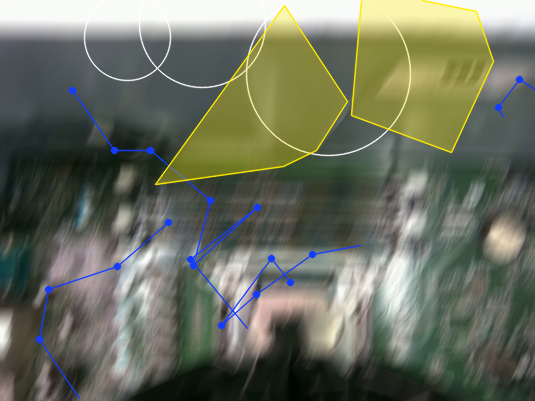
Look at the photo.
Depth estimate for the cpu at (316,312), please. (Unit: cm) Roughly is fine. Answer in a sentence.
From where the picture was taken, the cpu at (316,312) is about 18 cm away.
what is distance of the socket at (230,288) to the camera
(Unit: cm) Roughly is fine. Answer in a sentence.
The estimated depth of the socket at (230,288) from the camera is 18 cm.
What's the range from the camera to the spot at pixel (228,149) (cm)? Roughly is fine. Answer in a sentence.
The camera sees the spot at pixel (228,149) at a depth of 17 cm.
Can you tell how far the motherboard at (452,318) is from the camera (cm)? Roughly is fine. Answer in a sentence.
From the viewpoint of this photo, the motherboard at (452,318) is 18 cm away.
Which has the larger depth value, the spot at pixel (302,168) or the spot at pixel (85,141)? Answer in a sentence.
From the camera's viewpoint, the farther of the spot at pixel (302,168) and the spot at pixel (85,141) is the spot at pixel (302,168).
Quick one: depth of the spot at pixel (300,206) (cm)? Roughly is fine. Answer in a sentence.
The scene depth at the spot at pixel (300,206) is 18 cm.
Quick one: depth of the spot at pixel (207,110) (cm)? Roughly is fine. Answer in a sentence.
The distance from the camera to the spot at pixel (207,110) is 11 cm.
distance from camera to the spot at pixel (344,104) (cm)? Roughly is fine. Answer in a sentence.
The scene depth at the spot at pixel (344,104) is 10 cm.
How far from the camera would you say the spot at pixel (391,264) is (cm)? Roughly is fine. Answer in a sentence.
The spot at pixel (391,264) is at a depth of 18 cm.
